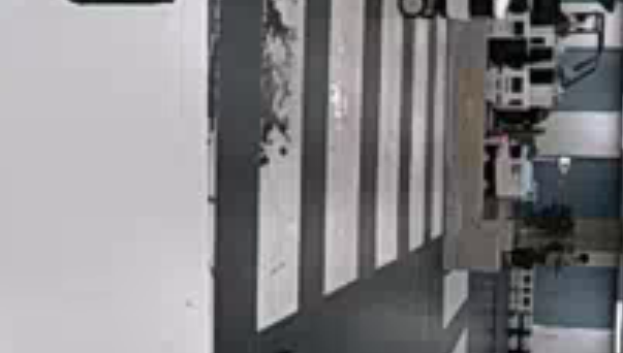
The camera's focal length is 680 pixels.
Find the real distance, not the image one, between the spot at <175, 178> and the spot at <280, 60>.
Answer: 214 centimeters
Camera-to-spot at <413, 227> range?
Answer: 513 centimeters
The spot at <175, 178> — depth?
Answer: 59 centimeters
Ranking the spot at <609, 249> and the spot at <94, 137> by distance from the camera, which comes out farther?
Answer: The spot at <609, 249>
